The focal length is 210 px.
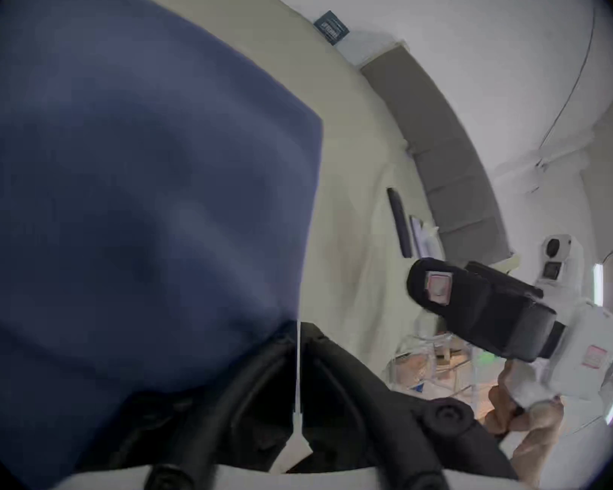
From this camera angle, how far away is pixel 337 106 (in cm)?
33.2

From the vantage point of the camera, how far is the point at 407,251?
414 mm

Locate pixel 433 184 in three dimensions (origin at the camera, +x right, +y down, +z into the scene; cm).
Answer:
(49.6, -23.1, 72.0)

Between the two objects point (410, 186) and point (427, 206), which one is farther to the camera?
point (427, 206)

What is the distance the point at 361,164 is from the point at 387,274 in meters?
0.183

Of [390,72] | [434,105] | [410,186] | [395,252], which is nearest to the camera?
[395,252]

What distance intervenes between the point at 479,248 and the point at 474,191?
21.3cm

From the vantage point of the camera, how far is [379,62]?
2.654 ft

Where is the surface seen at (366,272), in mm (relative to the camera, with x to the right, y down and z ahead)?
(74, 34, 258)

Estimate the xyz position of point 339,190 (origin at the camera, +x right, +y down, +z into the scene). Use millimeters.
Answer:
(40, -66, 252)

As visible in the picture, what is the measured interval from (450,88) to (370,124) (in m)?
1.336

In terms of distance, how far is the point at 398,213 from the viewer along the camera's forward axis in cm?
41.6

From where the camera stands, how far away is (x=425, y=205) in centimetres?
70.7

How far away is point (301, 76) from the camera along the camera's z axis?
0.858 ft

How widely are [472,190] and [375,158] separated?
52.3 cm

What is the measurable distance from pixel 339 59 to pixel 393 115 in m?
0.353

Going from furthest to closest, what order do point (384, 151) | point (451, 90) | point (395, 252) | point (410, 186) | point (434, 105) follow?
point (451, 90), point (434, 105), point (410, 186), point (384, 151), point (395, 252)

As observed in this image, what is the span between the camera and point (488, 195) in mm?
597

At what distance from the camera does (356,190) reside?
0.289 metres

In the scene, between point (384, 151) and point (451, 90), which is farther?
point (451, 90)

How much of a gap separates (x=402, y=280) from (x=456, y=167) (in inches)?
24.40

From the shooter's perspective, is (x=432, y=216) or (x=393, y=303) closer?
(x=393, y=303)

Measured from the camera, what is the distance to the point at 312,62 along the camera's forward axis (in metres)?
0.324
